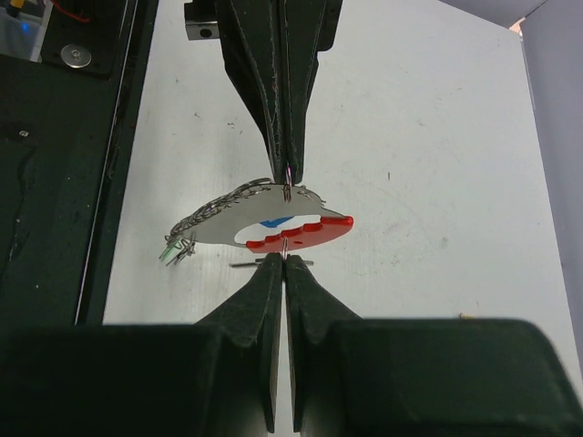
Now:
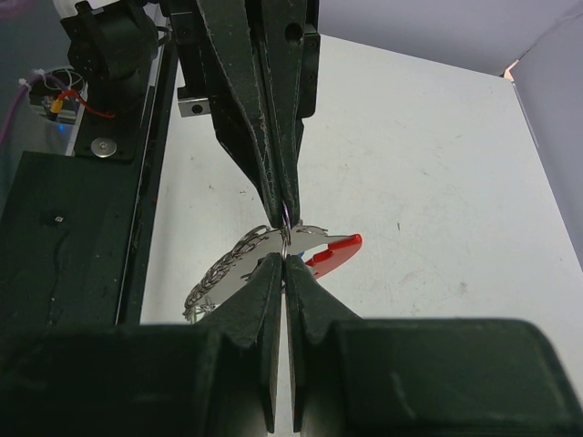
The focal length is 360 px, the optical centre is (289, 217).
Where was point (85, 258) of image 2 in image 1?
[54, 179]
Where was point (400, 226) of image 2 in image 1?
[390, 176]
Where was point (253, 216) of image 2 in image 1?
[241, 151]
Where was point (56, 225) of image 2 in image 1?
[21, 140]
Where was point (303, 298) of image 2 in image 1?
on the gripper
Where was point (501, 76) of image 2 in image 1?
[511, 28]
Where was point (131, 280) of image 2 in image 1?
[106, 208]
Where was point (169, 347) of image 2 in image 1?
on the gripper
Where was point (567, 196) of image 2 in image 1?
[555, 162]
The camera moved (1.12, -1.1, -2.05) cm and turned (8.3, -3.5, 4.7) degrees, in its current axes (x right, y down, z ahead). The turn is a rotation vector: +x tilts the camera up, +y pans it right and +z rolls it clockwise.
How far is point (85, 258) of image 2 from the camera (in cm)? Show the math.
In image 1: (54, 179)
Lens distortion: small
With the camera's turn undone = (54, 179) rotated by (-8.3, 3.5, -4.7) degrees = (84, 249)
Parallax in y = 249 − 258 = -9 px, too small to triangulate
Depth by eye ≈ 39.7 cm
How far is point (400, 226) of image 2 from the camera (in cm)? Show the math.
In image 1: (390, 176)
Lens distortion: small
With the camera's turn undone = (390, 176) rotated by (-8.3, 3.5, -4.7) degrees = (412, 219)
Parallax in x = 412 − 400 = 12 px
Pixels from centre = 412 − 289 = 123 px
Depth = (focal length × move right − pixels from centre × move ahead) / parallax = (360 × 1.12 − 123 × (-2.05)) / 12 = (403.2 − (-252.15)) / 12 = 655.35 / 12 = 54.6 cm
